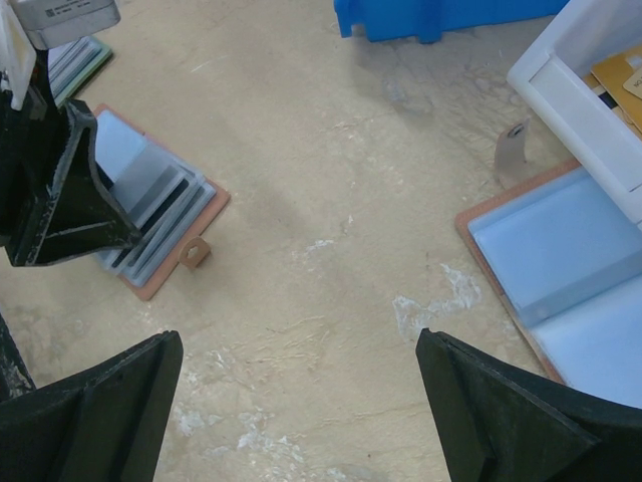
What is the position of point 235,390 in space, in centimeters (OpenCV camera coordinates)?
(-5.8, 10.0, 29.0)

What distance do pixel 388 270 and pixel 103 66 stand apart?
336mm

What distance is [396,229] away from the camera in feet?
0.994

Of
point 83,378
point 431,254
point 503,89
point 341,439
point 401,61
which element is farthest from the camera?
point 401,61

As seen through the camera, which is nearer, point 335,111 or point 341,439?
point 341,439

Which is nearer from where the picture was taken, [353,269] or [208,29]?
[353,269]

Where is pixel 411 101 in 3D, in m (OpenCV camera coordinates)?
(0.068, -0.104, 0.331)

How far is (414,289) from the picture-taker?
28.7 centimetres

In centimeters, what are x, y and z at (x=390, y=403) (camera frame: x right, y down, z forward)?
(4.3, 10.0, 26.9)

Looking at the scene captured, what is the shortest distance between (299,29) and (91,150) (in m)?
0.226

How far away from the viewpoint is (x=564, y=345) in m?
0.248

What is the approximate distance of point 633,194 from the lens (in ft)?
0.797

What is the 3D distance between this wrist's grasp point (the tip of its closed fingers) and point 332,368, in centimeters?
14.6

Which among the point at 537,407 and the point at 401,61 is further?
the point at 401,61

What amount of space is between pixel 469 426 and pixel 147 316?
27.1 centimetres

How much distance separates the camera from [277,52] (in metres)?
0.373

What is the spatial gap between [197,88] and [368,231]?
0.665 ft

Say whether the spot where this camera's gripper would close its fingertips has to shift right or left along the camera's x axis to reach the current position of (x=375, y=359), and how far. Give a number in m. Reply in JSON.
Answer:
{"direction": "right", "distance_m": 0.042}

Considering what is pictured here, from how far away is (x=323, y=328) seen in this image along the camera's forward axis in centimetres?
29.1

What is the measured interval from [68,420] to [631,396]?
26.1cm

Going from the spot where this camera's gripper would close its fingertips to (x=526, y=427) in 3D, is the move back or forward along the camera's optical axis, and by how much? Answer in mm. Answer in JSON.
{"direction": "back", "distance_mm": 68}

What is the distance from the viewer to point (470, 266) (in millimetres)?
285

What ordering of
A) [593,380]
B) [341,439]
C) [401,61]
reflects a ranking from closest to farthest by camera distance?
[593,380], [341,439], [401,61]

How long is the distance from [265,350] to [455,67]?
0.824ft

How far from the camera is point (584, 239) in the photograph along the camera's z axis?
263 millimetres

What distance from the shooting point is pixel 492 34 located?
0.335 m

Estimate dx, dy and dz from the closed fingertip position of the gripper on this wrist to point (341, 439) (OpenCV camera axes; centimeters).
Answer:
(2.0, 9.4, 12.0)
